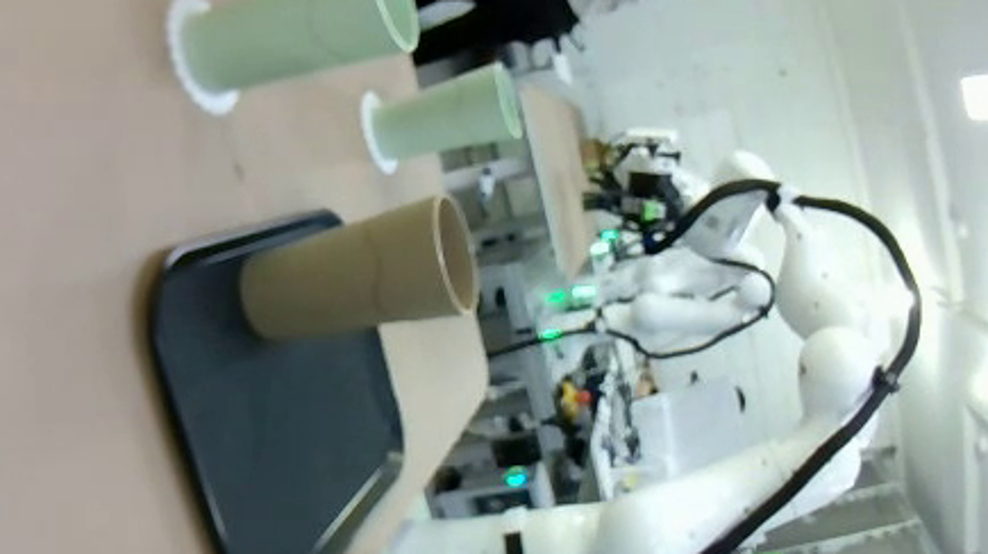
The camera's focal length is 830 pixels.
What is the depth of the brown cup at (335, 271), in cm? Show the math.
True size ≈ 17.2 cm
Edge pixels: (241, 285), (473, 252)
Size in pixels = √((473 − 241)² + (285 − 252)²) = 234 px
Depth = focal length × true size ÷ size in pixels = 830 × 17.2 ÷ 234 = 61.0 cm
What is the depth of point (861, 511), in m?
4.701
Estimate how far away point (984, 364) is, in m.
3.461
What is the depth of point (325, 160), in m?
0.800
